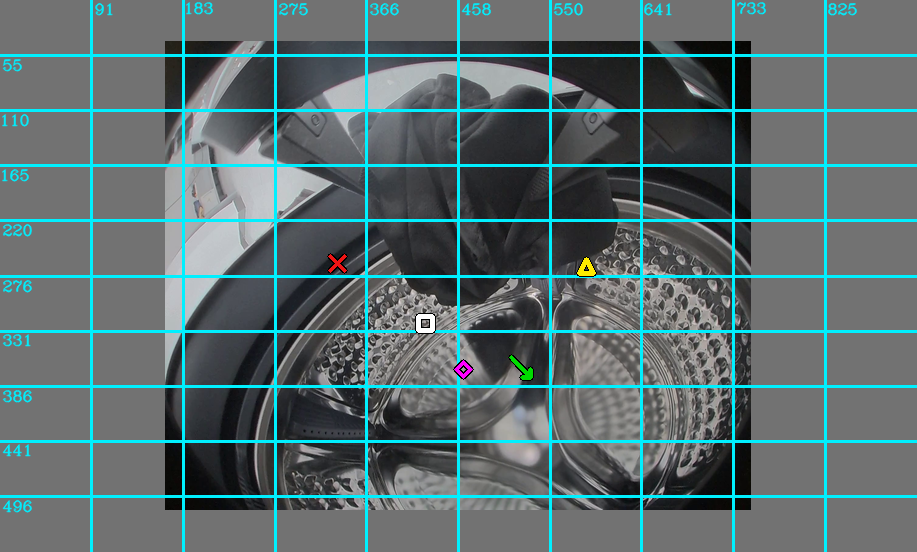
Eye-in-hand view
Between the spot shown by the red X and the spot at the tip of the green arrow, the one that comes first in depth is the spot shown by the red X.
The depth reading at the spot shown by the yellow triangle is 22.5 cm.
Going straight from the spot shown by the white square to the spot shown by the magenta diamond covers 11.6 cm.
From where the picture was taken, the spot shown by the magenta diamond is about 26.1 cm away.
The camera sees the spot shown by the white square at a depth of 30.9 cm.
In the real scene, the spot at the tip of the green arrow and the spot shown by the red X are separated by 26.7 cm, point to point.
